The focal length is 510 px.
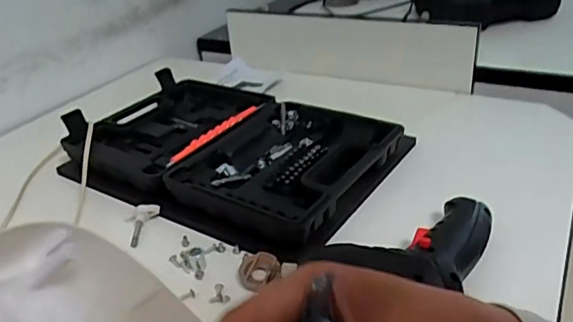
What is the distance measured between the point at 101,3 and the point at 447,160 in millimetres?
589

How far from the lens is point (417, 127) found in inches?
36.91

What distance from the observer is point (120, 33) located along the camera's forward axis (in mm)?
845

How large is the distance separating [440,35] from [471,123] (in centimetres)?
12.2

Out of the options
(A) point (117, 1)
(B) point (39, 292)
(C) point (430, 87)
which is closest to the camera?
(B) point (39, 292)

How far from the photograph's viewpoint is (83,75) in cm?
83.0

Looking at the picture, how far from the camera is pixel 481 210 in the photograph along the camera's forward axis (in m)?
0.43

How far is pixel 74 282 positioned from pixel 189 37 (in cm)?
85.0

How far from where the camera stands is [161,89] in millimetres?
701

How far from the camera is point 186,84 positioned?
722 mm

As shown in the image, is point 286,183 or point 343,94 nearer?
point 286,183

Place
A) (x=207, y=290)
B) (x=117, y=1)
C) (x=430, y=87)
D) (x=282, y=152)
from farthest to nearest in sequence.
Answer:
(x=117, y=1)
(x=430, y=87)
(x=282, y=152)
(x=207, y=290)

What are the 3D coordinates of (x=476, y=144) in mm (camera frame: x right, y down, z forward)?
(268, -23, 723)

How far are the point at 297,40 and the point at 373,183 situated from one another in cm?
39.9

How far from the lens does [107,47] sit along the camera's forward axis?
843mm

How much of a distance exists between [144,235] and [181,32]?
0.62 meters

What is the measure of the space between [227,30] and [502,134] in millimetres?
484

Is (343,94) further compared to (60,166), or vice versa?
(343,94)

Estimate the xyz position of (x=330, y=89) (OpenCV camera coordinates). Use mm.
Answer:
(73, -118, 844)

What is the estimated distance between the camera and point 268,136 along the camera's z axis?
23.20 inches

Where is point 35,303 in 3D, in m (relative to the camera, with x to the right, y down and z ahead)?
(-0.103, 0.059, 0.212)

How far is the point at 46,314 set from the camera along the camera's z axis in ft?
0.71

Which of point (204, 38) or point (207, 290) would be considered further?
point (204, 38)
